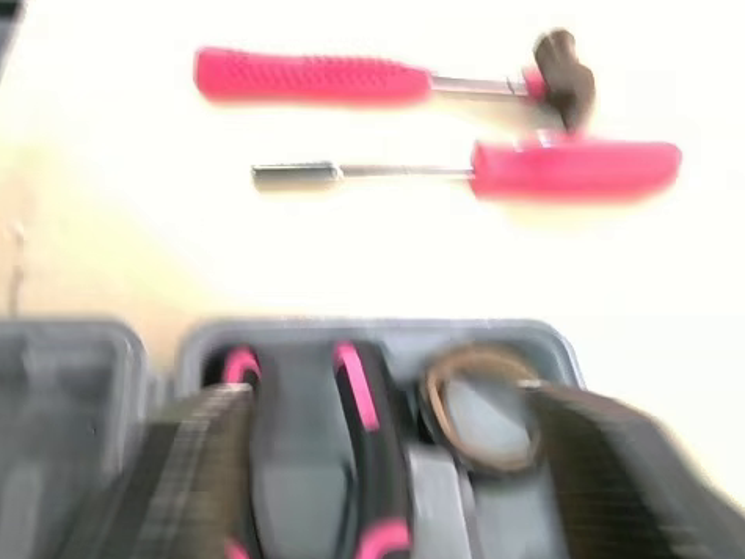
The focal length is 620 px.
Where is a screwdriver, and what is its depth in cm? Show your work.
Position in the image: (573, 168)
Endpoints: (253, 169), (678, 169)
Apparent size = 678 − 253 = 425 px
Real size ≈ 16.4 cm
Depth = focal length × real size / apparent size = 620 × 16.4 / 425 = 23.9 cm
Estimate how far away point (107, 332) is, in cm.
16.9
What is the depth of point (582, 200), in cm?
23.8
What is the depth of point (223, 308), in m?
0.20
